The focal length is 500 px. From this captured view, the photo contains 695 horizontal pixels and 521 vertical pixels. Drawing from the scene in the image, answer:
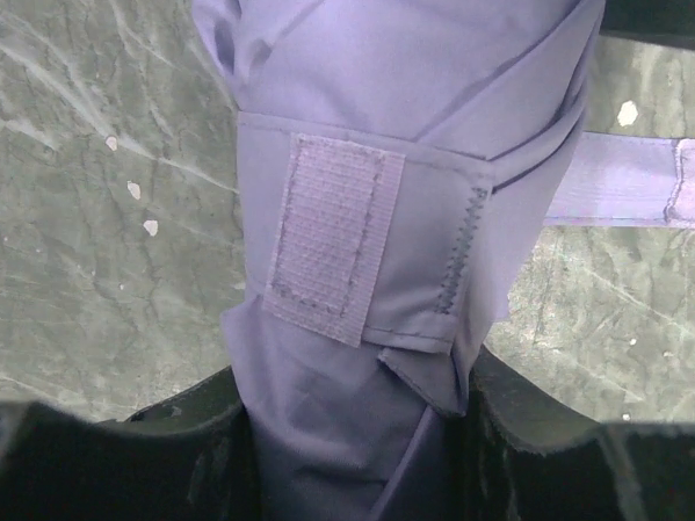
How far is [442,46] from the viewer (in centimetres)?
7.0

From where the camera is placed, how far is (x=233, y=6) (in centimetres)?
9.0

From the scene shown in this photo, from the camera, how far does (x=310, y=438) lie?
81mm

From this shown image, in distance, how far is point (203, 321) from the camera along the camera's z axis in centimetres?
15.4

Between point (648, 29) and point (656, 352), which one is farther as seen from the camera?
point (656, 352)

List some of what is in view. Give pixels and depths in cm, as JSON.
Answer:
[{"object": "strap", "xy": [656, 181], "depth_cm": 15.1}, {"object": "umbrella", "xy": [377, 216], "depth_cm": 7.5}]

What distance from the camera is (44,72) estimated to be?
0.14 m

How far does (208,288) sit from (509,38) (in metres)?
0.11

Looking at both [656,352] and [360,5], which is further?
[656,352]

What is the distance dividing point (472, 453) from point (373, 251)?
35mm

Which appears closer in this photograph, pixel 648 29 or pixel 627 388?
pixel 648 29

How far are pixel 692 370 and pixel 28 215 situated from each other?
21.7cm

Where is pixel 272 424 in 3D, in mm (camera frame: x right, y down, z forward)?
(-12, 26, 82)

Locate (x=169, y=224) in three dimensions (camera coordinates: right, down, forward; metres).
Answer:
(-0.049, -0.010, 0.147)

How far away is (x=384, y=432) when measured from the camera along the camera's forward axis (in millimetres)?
81

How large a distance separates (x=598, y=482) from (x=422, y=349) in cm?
4.2

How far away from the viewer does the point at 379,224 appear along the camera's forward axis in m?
0.07

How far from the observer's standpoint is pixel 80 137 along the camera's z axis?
14.1 cm
